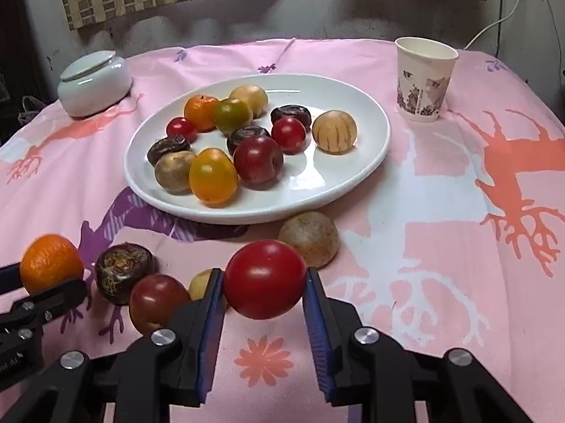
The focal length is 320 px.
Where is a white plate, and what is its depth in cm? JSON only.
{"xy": [314, 179], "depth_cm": 26.2}
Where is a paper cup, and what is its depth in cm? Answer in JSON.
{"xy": [425, 61], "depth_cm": 26.2}
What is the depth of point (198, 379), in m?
0.07
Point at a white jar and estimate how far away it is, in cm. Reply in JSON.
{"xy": [95, 81], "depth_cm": 42.9}
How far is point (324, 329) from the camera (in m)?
0.09
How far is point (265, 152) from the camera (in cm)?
24.2
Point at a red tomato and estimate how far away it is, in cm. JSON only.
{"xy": [263, 284], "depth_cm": 11.1}
